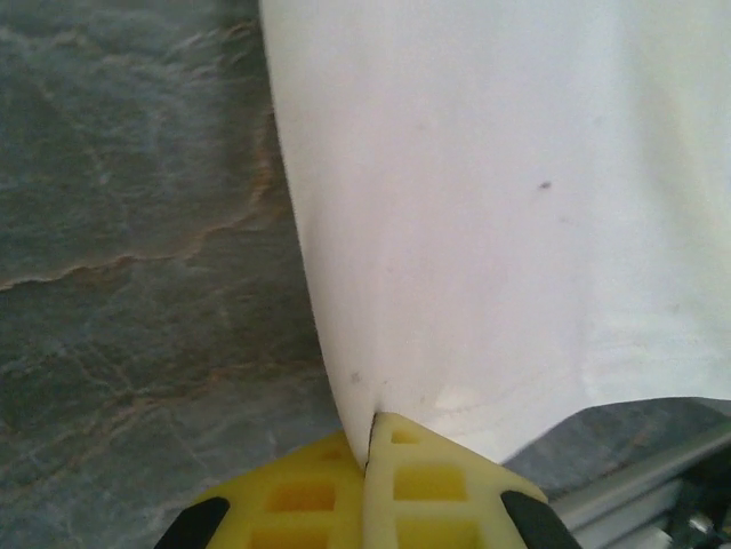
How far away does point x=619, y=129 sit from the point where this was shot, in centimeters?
12.2 cm
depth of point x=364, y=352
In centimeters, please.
10.2 cm
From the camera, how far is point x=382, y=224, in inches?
3.8 in
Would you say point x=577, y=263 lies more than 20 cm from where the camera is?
No
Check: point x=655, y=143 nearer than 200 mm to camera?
Yes
